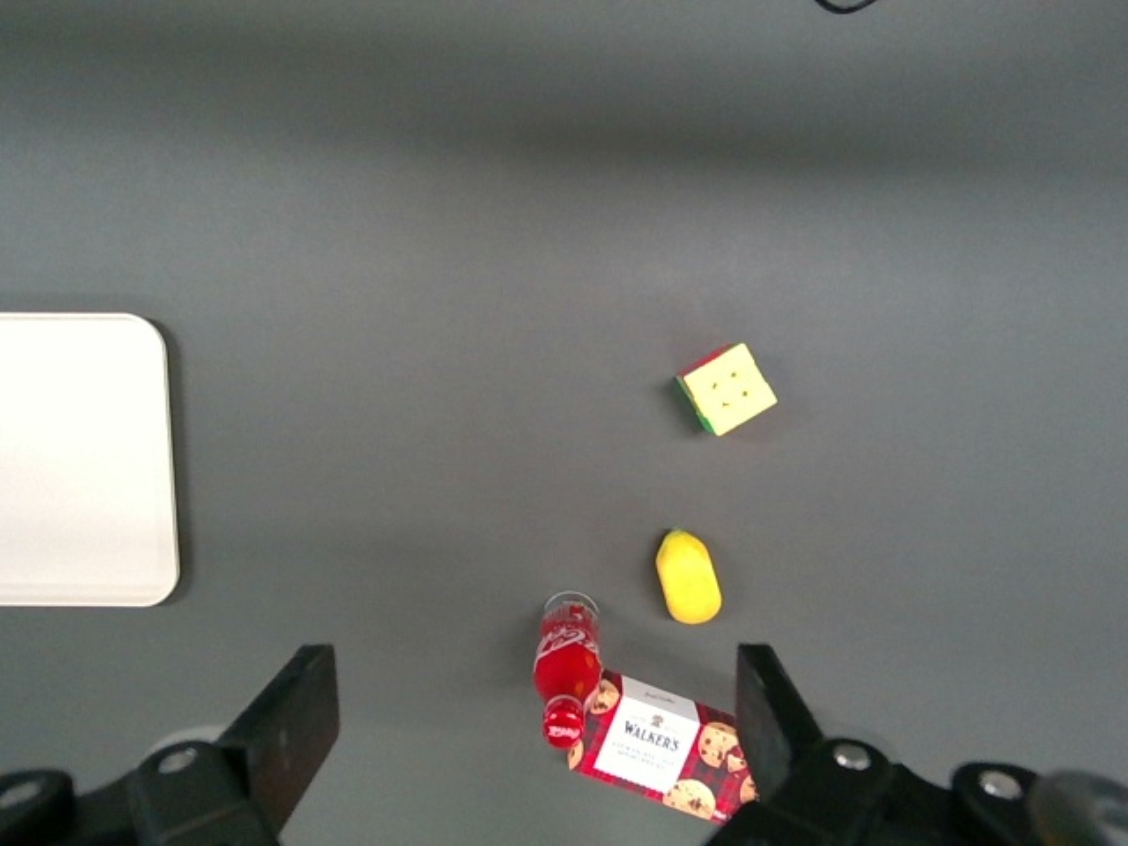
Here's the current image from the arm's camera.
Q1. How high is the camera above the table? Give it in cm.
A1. 60.5 centimeters.

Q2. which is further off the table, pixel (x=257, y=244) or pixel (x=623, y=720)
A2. Pixel (x=623, y=720).

